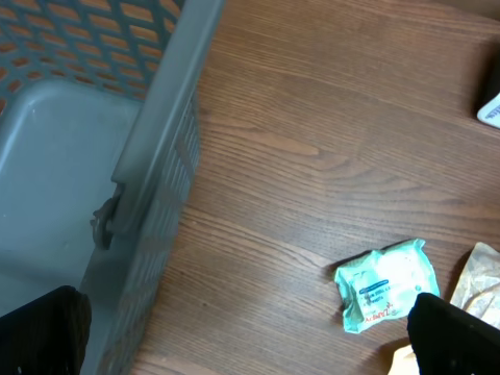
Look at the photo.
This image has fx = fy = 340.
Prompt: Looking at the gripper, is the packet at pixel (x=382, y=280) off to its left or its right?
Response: Right

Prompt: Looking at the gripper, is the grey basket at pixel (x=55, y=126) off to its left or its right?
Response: Left

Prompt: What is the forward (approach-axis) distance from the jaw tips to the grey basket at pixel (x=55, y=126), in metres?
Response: 0.319 m

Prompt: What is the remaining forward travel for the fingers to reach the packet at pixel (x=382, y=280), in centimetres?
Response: 21.4 cm

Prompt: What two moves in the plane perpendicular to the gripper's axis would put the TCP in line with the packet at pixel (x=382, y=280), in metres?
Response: Right 0.149 m, down 0.179 m

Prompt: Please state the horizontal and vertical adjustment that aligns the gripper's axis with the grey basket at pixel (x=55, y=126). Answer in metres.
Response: Left 0.225 m, down 0.037 m

